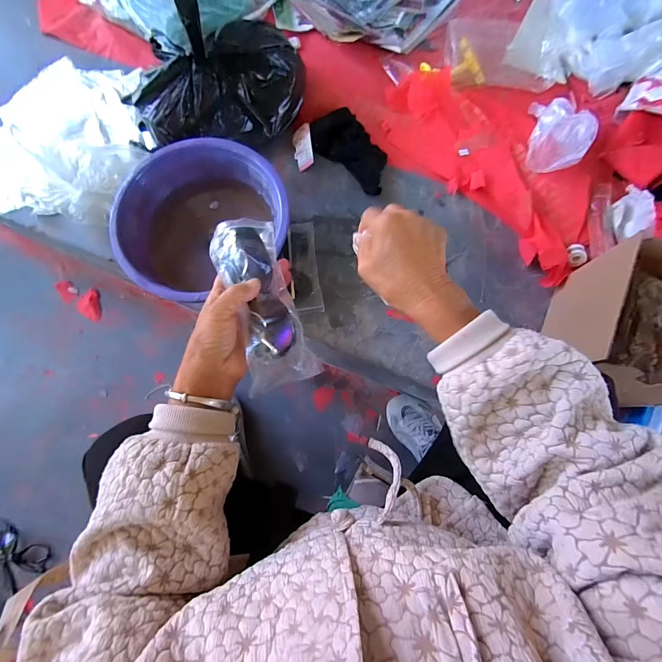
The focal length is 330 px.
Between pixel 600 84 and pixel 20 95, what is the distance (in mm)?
1274

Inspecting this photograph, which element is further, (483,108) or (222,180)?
(483,108)

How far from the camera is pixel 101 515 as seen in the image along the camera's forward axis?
244mm

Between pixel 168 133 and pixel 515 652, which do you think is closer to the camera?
pixel 515 652

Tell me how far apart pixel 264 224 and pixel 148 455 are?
0.811 feet

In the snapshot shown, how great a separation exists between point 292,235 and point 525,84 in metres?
0.599

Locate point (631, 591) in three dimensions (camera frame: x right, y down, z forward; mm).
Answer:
(159, 138, 173)

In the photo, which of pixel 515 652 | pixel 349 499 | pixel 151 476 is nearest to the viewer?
pixel 515 652

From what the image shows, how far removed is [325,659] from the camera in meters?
0.150

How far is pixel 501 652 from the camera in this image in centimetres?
14.7

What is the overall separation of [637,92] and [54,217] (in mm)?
1177

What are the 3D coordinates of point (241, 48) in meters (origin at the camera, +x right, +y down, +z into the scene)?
(-0.159, -0.497, 0.611)

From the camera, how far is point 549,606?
0.186 m

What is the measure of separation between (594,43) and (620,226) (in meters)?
0.388

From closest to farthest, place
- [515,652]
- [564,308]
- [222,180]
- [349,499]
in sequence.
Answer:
[515,652] < [349,499] < [564,308] < [222,180]

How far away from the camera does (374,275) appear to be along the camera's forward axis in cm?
30.7

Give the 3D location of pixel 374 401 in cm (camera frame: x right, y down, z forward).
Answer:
(9.9, 16.3, 75.9)

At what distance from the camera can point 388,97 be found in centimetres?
72.5

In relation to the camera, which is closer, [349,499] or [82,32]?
[349,499]

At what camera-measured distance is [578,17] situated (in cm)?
74.3

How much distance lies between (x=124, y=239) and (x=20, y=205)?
0.390 m

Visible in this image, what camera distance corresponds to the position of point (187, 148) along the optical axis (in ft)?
2.003

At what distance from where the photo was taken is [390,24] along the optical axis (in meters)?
0.758
